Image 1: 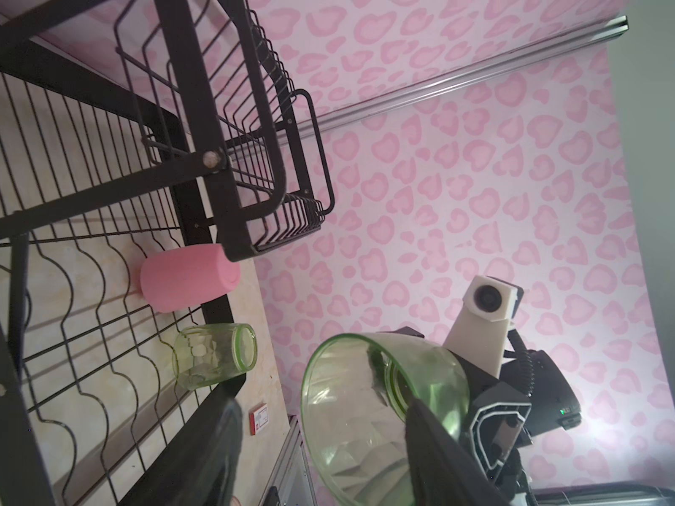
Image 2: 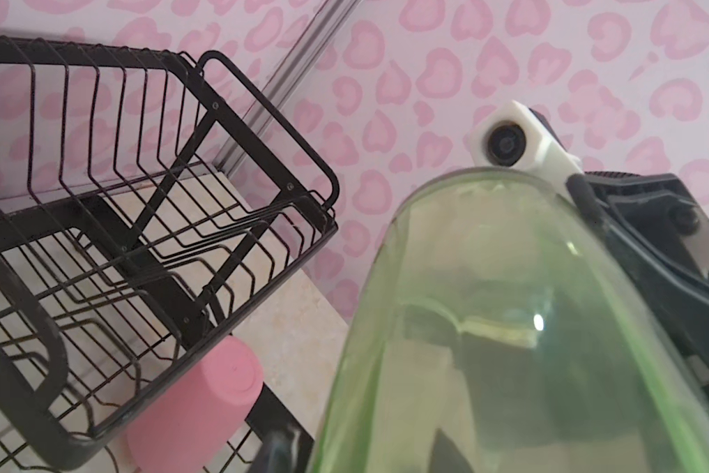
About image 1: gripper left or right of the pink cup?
right
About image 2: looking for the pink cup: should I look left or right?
left
